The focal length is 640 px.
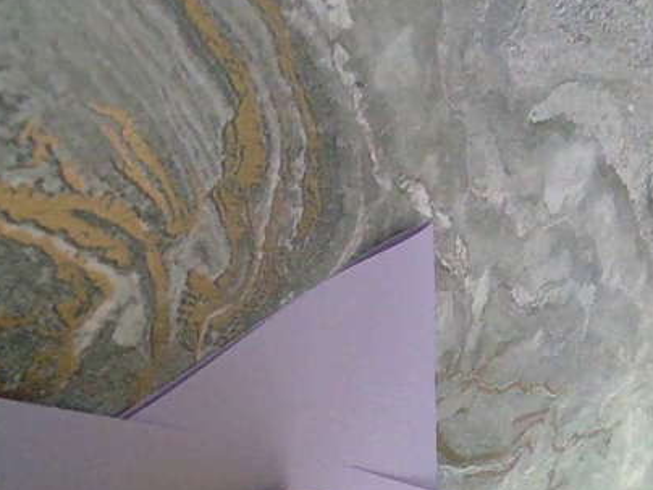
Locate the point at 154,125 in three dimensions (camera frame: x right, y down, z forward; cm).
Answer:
(-1.7, -1.1, 6.1)

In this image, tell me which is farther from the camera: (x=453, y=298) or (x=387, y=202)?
(x=453, y=298)

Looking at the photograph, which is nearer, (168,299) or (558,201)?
(168,299)

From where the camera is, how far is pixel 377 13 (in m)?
0.081

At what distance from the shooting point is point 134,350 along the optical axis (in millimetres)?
65

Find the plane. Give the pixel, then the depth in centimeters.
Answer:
(314, 388), 8.5 centimeters

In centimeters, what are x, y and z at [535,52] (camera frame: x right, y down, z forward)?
(3.6, -3.3, 11.5)

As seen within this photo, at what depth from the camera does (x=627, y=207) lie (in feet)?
0.573

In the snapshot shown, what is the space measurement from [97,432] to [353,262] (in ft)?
0.140

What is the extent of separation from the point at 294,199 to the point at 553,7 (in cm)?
6.7

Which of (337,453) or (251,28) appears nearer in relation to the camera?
(251,28)

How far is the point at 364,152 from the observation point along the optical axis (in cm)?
8.6

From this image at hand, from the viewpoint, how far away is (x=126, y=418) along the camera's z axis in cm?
6.6

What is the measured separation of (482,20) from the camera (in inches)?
3.93

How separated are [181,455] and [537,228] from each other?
9.2 cm

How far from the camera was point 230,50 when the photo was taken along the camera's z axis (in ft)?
0.215

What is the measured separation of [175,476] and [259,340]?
1.9cm

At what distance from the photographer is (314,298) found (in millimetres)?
84
